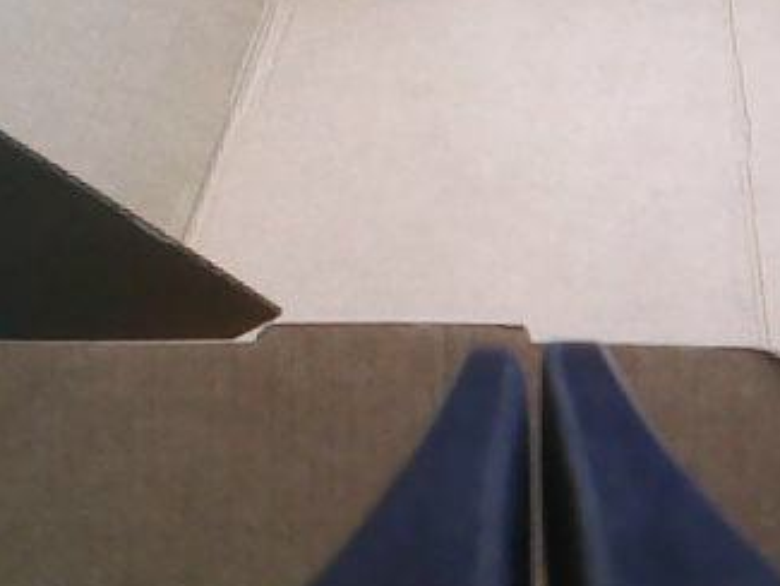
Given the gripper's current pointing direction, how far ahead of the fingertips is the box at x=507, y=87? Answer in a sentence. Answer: The box at x=507, y=87 lies ahead of the gripper tips, along the gripper axis, by 10.2 inches.
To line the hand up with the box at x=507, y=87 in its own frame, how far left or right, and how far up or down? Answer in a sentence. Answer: It's 0.2 inches left and 2.1 inches down in the gripper's frame.
